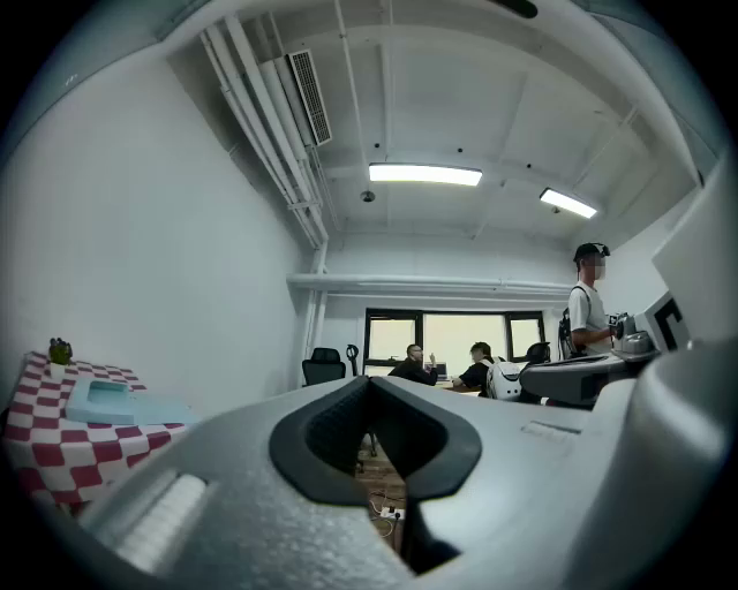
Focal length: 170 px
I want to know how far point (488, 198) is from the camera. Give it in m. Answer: 2.14 metres.
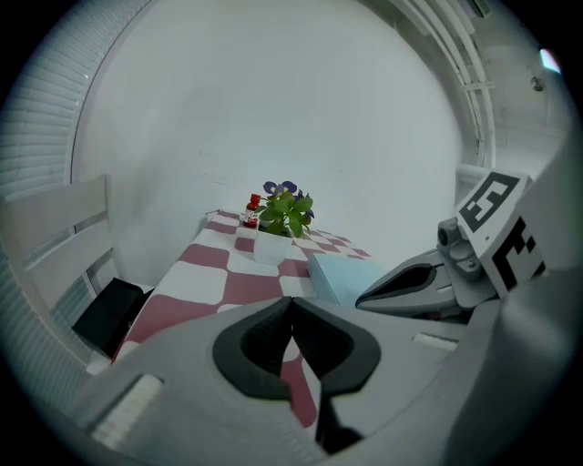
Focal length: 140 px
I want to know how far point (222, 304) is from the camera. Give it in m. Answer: 0.15 metres.
